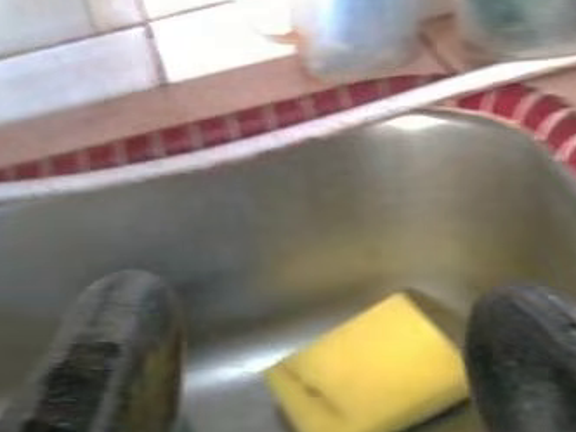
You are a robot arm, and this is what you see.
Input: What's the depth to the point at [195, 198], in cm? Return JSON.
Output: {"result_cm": 35.2}
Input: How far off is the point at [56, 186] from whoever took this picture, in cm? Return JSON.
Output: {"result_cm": 34.0}
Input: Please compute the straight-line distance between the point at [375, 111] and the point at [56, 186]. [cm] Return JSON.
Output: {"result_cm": 15.8}
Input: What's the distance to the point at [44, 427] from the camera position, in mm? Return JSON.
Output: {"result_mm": 65}
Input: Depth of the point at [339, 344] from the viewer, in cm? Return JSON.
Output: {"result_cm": 38.2}
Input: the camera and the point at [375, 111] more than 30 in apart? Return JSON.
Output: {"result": false}
